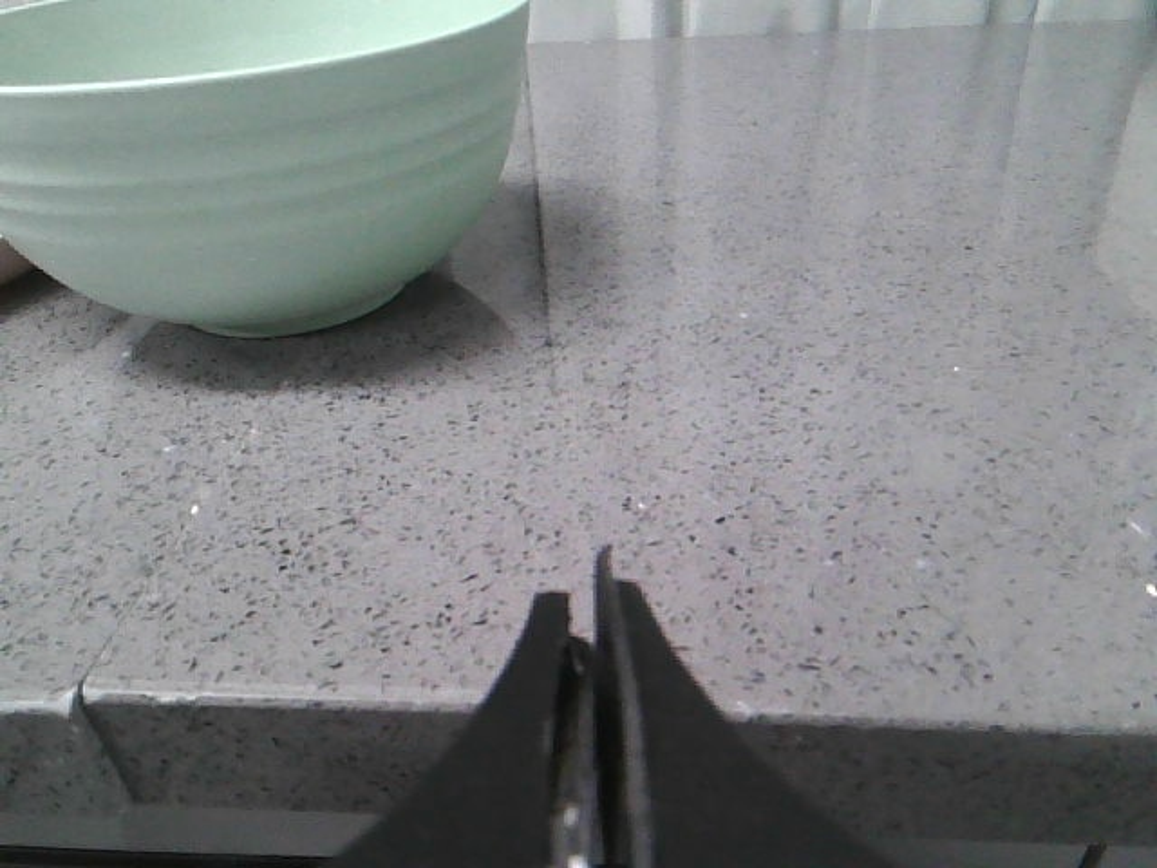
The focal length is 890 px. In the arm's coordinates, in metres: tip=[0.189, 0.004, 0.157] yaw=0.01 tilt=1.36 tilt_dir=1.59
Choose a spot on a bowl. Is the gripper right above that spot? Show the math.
Bowl: pixel (255, 181)
Going straight down, the gripper lands: below the image
Gap right in the image ≈ -0.085 m
Gap up in the image ≈ 0.146 m
Image right, in the arm's axes = (cos(yaw), sin(yaw)) = (cos(0.01), sin(0.01)) = (1.000, 0.010)
Image up, in the arm's axes = (-sin(yaw), cos(yaw)) = (-0.010, 1.000)
Move = gap right × image right + gap up × image up = -0.085 × (1.000, 0.010) + 0.146 × (-0.010, 1.000) = (-0.086, 0.145) m
Goal = tip + move = (0.189, 0.004) + (-0.086, 0.145) = (0.103, 0.149) m
Length of the move = √((-0.086)² + 0.145²) = 0.169 m
Lined up (within 0.02 m)? 0.169 ≥ 0.02, so no
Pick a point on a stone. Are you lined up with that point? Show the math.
Stone: pixel (545, 272)
Going straight down, the gripper lands: below the image
Gap right in the image ≈ -0.019 m
Gap up in the image ≈ 0.238 m
Image right, in the arm's axes = (cos(yaw), sin(yaw)) = (cos(0.01), sin(0.01)) = (1.000, 0.010)
Image up, in the arm's axes = (-sin(yaw), cos(yaw)) = (-0.010, 1.000)
Move = gap right × image right + gap up × image up = -0.019 × (1.000, 0.010) + 0.238 × (-0.010, 1.000) = (-0.021, 0.238) m
Goal = tip + move = (0.189, 0.004) + (-0.021, 0.238) = (0.168, 0.242) m
Length of the move = √((-0.021)² + 0.238²) = 0.239 m
Lined up (within 0.02 m)? 0.239 ≥ 0.02, so no
